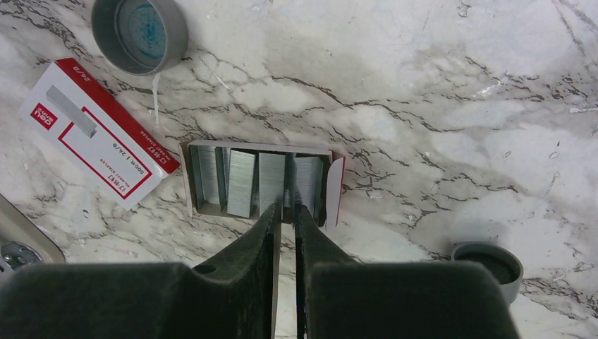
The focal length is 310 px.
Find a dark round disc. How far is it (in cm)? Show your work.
Pixel: (139, 34)
Endpoints: (94, 38), (188, 38)
Size in the image = 188 − 94 = 94 px
True size ≈ 3.5 cm
Depth = focal length × true size / size in the image = 310 × 3.5 / 94 = 11.5 cm
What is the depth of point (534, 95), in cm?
12.2
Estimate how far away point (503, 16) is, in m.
0.11
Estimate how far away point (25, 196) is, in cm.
18.4
